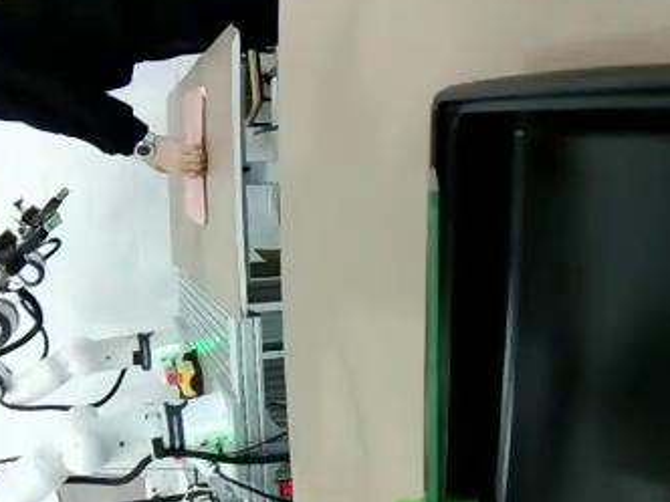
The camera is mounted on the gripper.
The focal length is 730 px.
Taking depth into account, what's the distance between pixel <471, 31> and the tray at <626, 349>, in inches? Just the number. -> 5.9
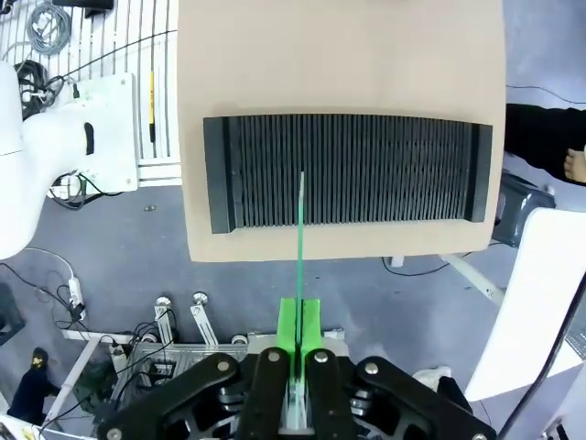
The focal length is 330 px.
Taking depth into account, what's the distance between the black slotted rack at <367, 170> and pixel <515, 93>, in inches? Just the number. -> 58.2
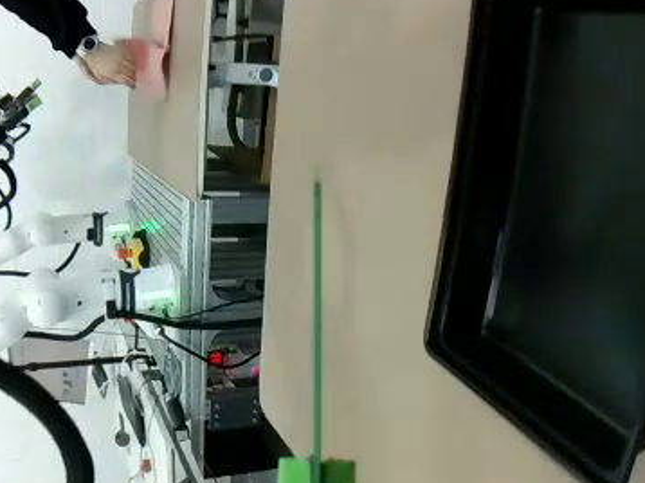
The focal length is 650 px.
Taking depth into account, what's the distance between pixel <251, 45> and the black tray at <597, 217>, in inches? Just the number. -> 63.3
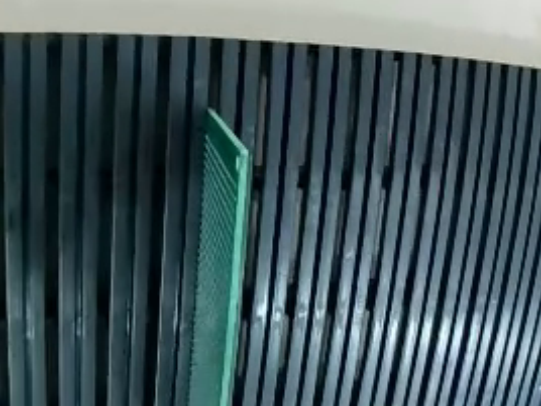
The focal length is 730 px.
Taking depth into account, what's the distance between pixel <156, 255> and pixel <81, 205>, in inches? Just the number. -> 1.2
